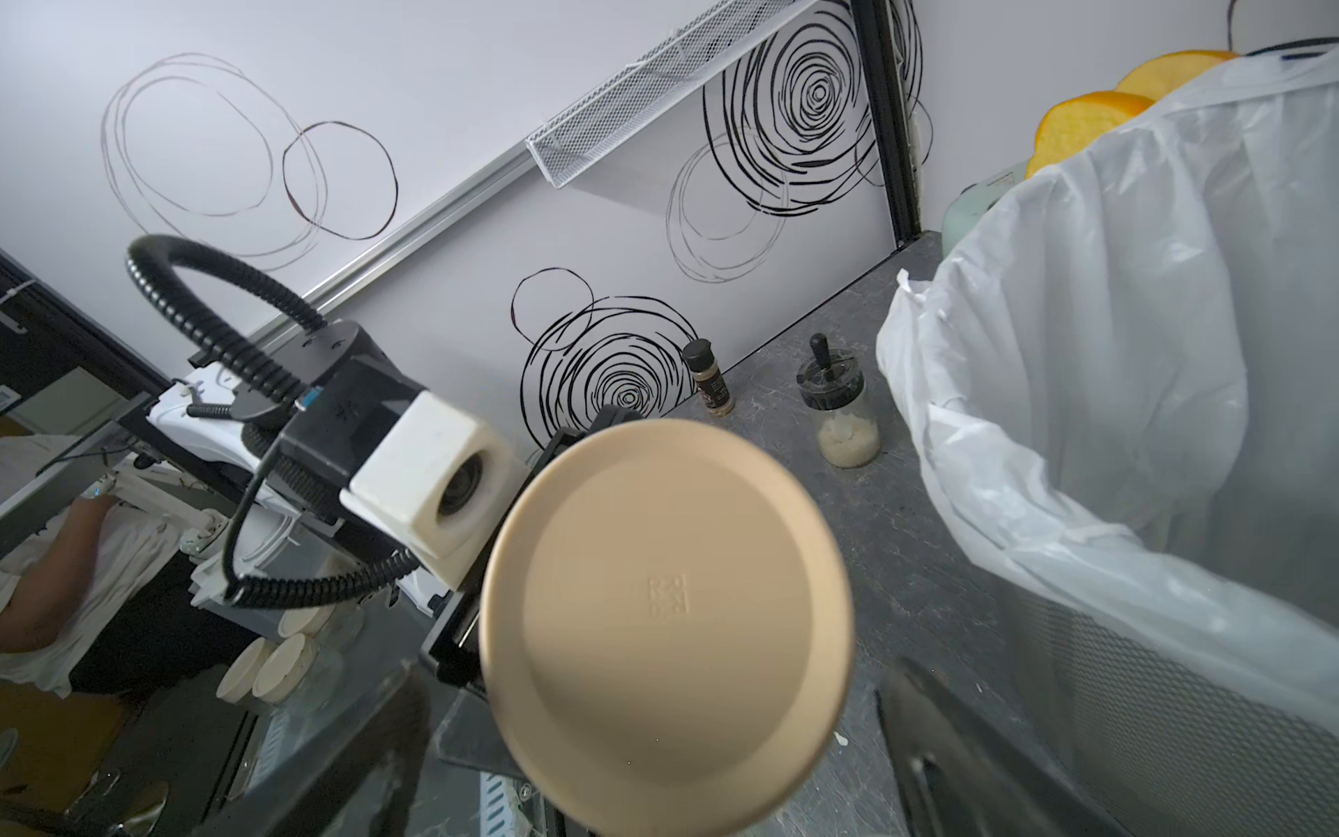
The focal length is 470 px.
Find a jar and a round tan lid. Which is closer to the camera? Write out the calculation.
Jar: pixel (830, 379), depth ≈ 46.1 cm
Round tan lid: pixel (667, 626), depth ≈ 9.8 cm
Compare the depths: 9.8 < 46.1
Closer to the camera: round tan lid
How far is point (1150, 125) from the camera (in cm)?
21.4
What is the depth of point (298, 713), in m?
0.66
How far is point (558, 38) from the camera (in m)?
0.55
